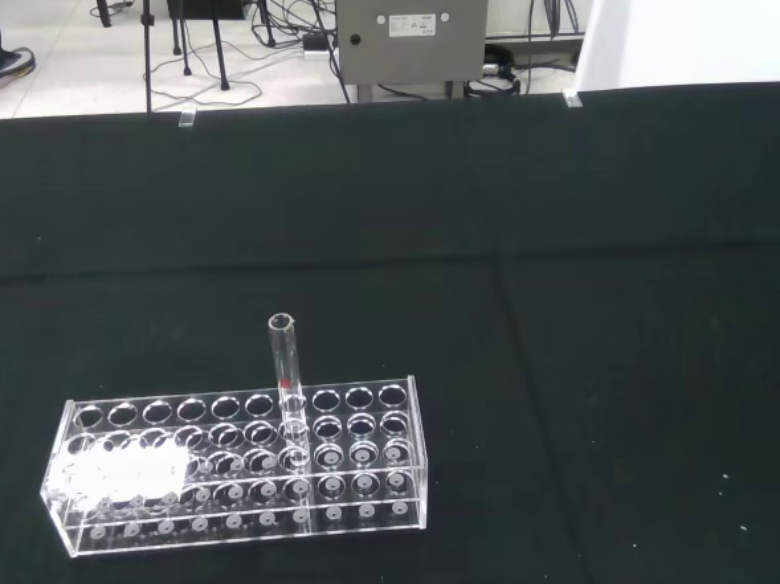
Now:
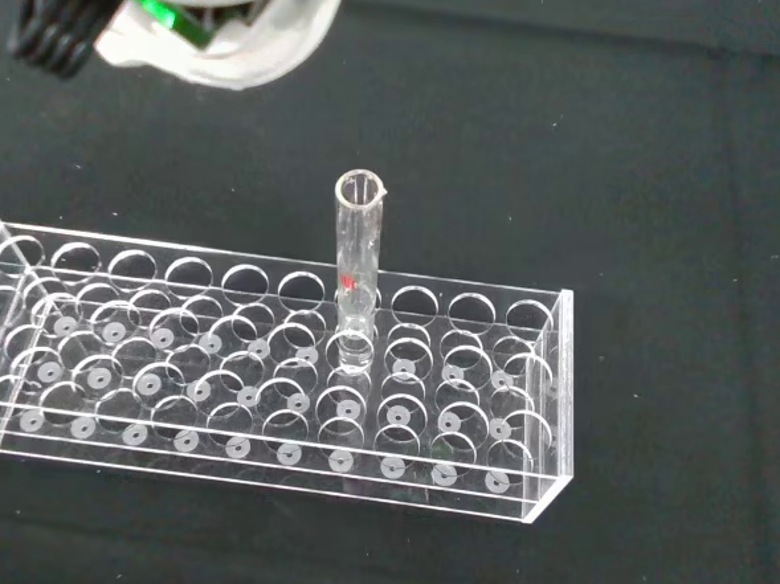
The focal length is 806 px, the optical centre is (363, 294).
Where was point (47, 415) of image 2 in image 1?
[106, 527]
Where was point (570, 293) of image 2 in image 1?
[412, 376]
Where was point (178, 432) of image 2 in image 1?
[193, 520]
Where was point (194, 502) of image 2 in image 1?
[210, 559]
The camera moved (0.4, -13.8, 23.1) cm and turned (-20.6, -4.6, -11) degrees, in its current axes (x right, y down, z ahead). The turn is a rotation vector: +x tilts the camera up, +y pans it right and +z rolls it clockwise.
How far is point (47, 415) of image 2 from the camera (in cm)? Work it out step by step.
Match in image 1: (106, 527)
Lens distortion: small
With the camera's turn undone = (106, 527) rotated by (20.6, 4.6, 11) degrees = (171, 186)
Disparity in y = 186 - 415 = -229 px
Pixels from centre = 186 - 294 = -108 px
Depth = (focal length * move down - pixels from centre * move ahead) / disparity = (806 * (-13.8) - (-108) * 23.1) / (-229) = (-11122.8 - (-2494.8)) / (-229) = -8628 / (-229) = 37.7 cm
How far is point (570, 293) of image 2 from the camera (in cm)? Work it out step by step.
Match in image 1: (412, 376)
Lens distortion: small
With the camera's turn undone = (412, 376) rotated by (20.6, 4.6, 11) degrees = (491, 97)
Disparity in y = 97 - 293 = -196 px
Pixels from centre = 97 - 294 = -197 px
Depth = (focal length * move down - pixels from centre * move ahead) / disparity = (806 * (-13.8) - (-197) * 23.1) / (-196) = (-11122.8 - (-4550.7)) / (-196) = -6572.1 / (-196) = 33.5 cm
